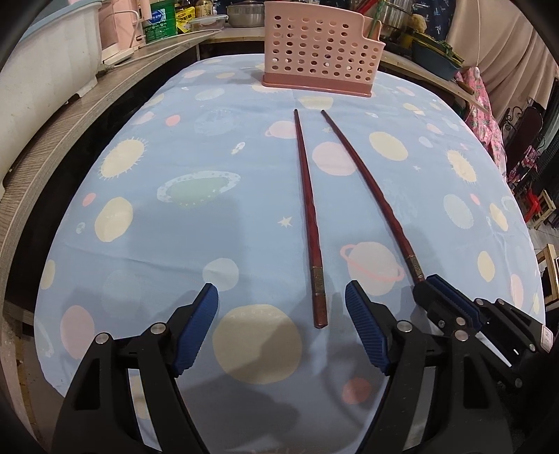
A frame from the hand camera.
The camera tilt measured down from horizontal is 60 degrees.
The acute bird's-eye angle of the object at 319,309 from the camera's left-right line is 87 degrees.
